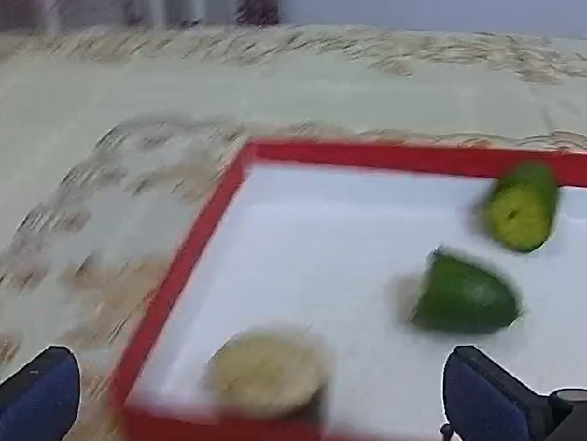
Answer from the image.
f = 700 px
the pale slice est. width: 38 millimetres
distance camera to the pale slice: 207 millimetres
